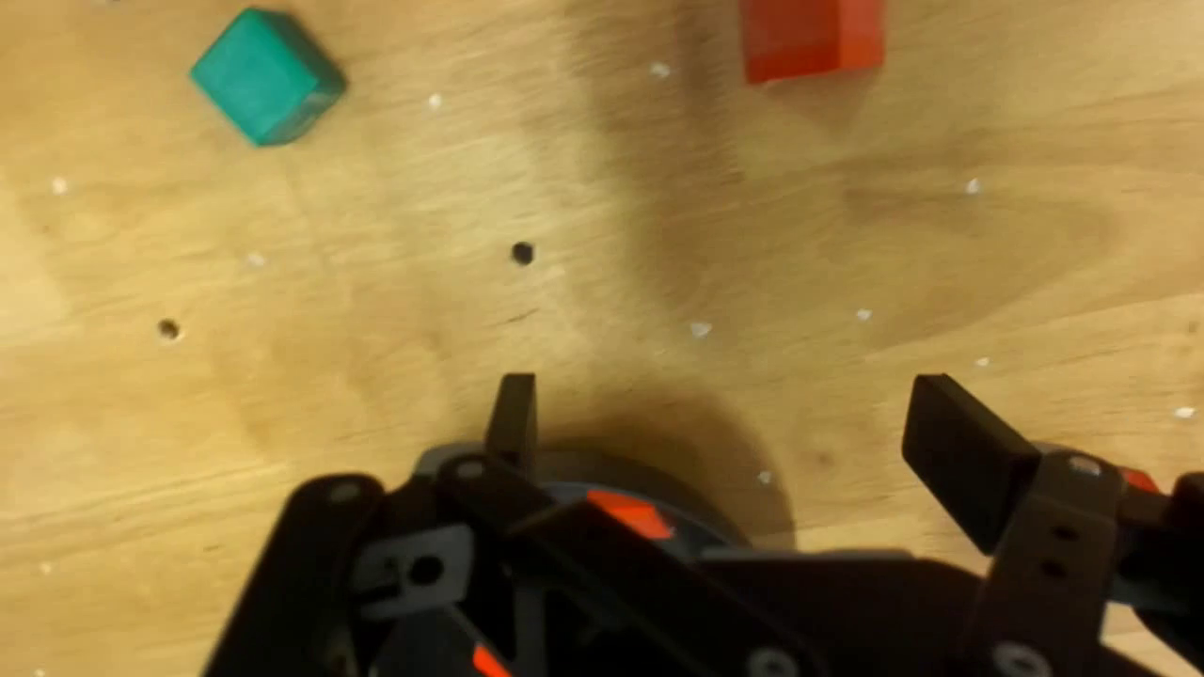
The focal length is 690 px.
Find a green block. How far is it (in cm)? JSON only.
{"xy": [265, 73], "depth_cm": 23.4}
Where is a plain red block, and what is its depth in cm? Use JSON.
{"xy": [809, 36], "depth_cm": 23.3}
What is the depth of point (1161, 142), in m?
0.241
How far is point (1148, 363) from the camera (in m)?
0.266
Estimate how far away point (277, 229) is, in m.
0.278
